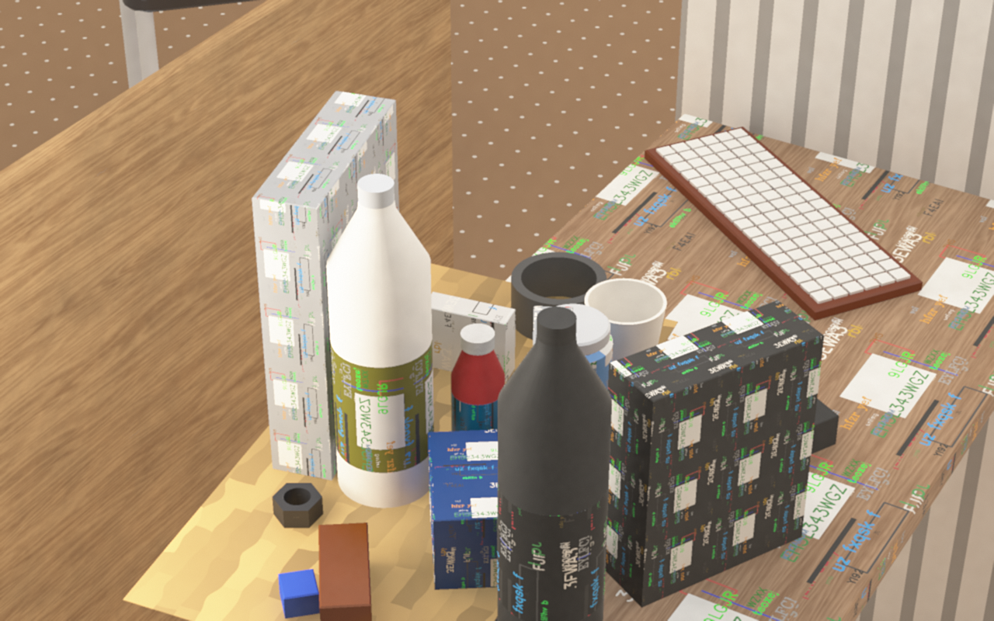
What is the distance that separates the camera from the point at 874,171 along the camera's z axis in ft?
7.655

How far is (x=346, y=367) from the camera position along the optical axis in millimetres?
1769

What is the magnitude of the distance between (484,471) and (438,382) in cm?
25.0

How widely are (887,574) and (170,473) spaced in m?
0.930

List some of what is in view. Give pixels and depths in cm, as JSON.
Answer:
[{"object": "nut", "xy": [297, 505], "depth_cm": 181.5}]

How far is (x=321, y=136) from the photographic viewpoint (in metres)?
1.810

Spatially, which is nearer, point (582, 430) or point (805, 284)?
point (582, 430)

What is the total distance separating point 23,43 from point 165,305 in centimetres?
203.0

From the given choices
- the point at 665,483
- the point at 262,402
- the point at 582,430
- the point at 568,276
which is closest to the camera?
the point at 582,430

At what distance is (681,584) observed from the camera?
1.751 m

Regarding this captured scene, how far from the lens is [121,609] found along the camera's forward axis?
2324 mm

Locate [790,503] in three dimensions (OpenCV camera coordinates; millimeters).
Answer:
(252, 166, 1779)

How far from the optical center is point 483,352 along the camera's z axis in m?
1.802

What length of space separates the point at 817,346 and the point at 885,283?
449mm

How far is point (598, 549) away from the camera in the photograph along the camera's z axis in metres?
1.642

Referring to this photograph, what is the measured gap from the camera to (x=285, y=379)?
1.825 m

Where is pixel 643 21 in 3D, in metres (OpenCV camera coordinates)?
(0.296, -0.585, 4.182)
